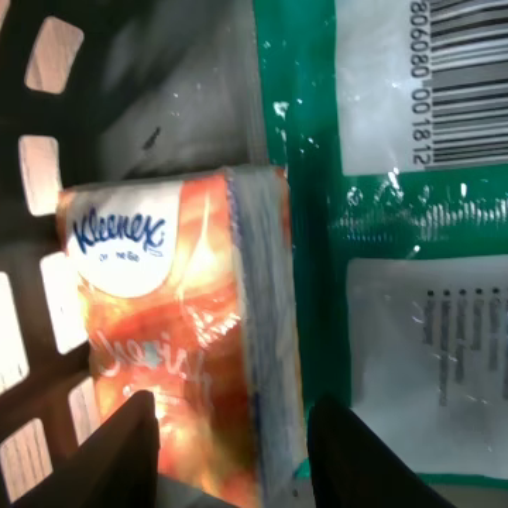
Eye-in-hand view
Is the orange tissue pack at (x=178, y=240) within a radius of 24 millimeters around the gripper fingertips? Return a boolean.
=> False
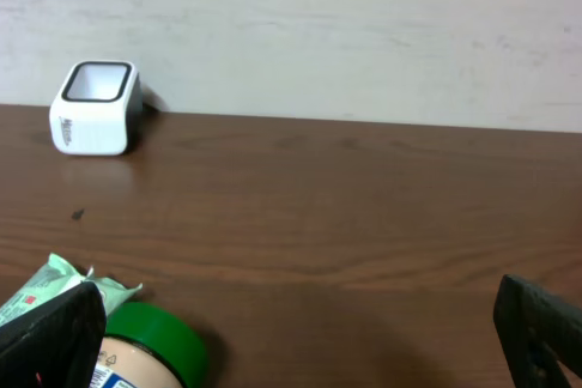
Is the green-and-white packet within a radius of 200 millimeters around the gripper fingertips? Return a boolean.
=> False
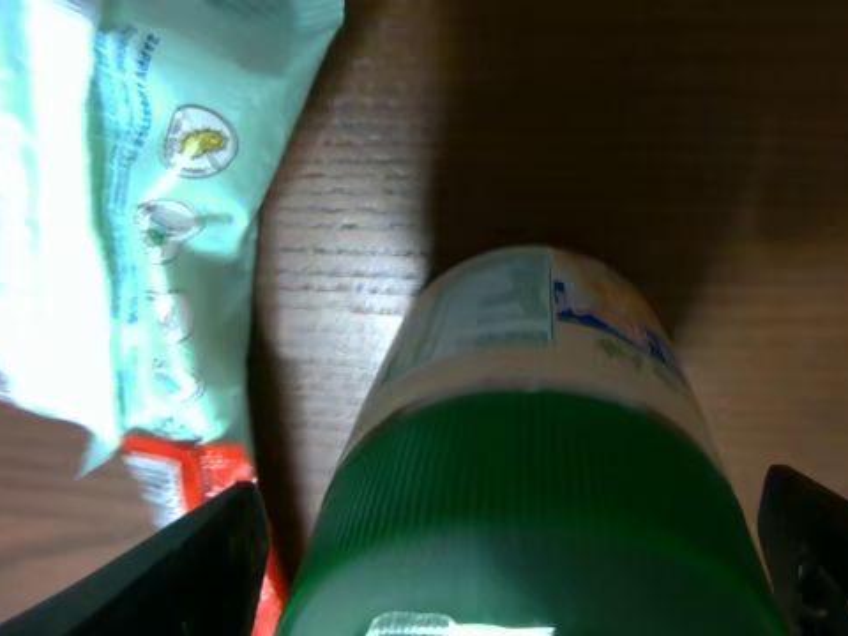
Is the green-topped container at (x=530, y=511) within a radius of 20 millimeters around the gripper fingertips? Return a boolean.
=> False
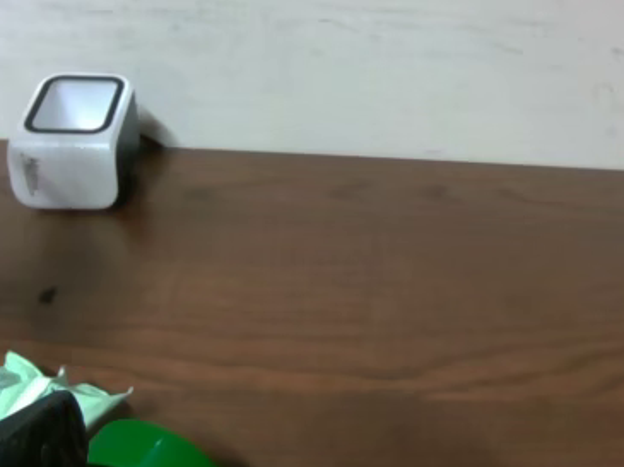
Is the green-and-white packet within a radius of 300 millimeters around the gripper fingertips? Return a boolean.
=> True
